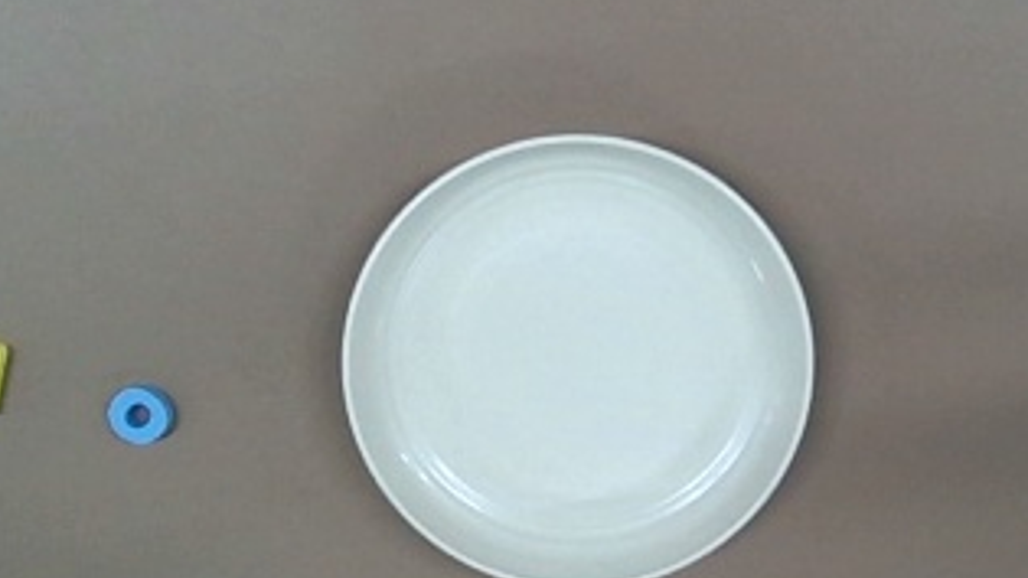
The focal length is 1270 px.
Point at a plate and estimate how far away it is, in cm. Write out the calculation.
Location: (579, 351)
Edge pixels: (344, 362), (810, 362)
Size in the image = 810 - 344 = 466 px
Physical size ≈ 19.7 cm
Depth = focal length * physical size / size in the image = 1270 * 19.7 / 466 = 53.7 cm
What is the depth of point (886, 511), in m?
0.577
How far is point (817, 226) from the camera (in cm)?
55.1
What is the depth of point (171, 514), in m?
0.561
